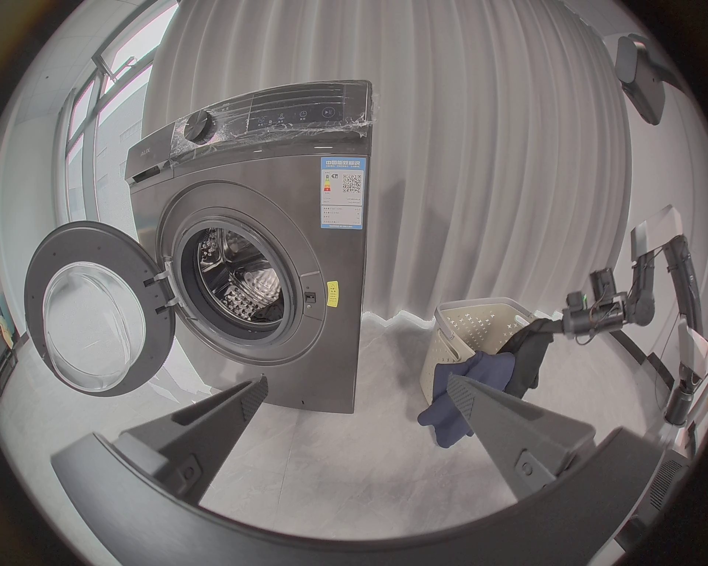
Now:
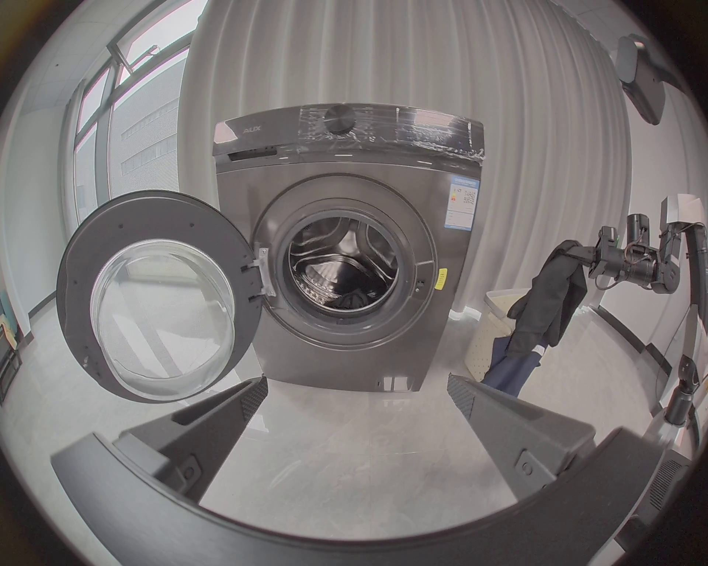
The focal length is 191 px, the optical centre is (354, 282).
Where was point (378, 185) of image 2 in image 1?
[239, 188]
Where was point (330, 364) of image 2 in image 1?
[250, 377]
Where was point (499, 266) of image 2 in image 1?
[472, 270]
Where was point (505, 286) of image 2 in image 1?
[478, 294]
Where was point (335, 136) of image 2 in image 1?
[194, 144]
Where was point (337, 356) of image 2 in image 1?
[252, 370]
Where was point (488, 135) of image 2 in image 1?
[451, 120]
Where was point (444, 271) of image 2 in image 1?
[334, 284]
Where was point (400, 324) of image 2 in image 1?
[302, 344]
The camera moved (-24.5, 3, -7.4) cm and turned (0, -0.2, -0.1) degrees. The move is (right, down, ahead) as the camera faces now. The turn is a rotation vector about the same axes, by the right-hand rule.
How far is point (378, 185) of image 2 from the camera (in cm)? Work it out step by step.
Same point in image 1: (239, 188)
Lens distortion: too large to triangulate
Depth by eye ≈ 35.4 cm
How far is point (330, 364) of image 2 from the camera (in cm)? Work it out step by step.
Same point in image 1: (250, 377)
Lens distortion: too large to triangulate
Depth by eye ≈ 58.1 cm
